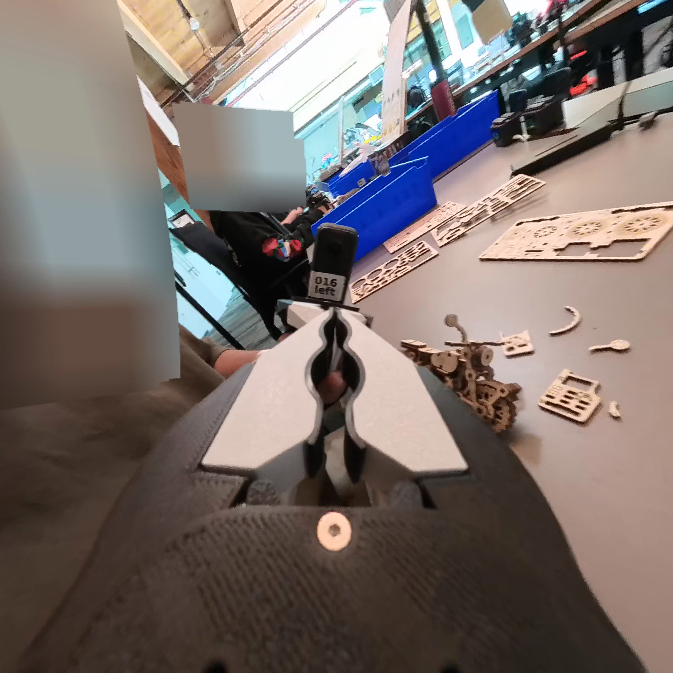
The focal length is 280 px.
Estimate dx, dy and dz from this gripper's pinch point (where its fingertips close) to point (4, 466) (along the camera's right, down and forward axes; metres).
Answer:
(-0.192, 0.089, 0.010)

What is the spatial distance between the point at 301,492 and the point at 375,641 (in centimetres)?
23.5

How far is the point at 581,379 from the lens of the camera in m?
0.200

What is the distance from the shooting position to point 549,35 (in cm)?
167.5

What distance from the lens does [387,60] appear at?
1.202 metres

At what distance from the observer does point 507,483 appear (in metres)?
0.061

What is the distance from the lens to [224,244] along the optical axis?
130.5cm

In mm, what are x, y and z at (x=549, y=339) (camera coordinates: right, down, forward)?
(181, 3, 240)

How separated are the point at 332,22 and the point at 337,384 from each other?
695.7 cm

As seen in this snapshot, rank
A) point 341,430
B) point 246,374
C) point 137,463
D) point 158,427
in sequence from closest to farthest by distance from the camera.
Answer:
point 246,374 < point 137,463 < point 158,427 < point 341,430

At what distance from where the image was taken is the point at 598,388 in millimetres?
191

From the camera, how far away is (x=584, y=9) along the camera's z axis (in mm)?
1625

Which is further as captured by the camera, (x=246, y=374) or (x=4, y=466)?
(x=4, y=466)

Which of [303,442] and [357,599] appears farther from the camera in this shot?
[303,442]

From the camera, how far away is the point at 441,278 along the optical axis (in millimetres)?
408

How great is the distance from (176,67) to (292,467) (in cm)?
624.7

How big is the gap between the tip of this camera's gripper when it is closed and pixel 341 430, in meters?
0.310

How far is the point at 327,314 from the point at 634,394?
20.5 cm

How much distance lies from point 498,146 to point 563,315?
2.310 ft

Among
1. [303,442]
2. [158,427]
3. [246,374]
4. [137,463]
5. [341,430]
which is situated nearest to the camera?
[303,442]

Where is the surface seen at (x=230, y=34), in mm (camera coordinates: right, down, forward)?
(-1767, -5011, 4691)

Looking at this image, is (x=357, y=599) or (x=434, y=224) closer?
(x=357, y=599)

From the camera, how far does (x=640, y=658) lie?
112mm

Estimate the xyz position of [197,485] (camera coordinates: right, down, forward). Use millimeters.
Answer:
(-30, 32, 60)

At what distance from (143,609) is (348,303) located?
502 millimetres

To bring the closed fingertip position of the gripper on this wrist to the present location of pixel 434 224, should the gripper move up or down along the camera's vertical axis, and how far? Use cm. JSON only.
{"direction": "up", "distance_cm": 21.3}

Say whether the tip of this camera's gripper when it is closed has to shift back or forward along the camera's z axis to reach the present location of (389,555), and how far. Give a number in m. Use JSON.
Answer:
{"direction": "back", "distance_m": 0.106}
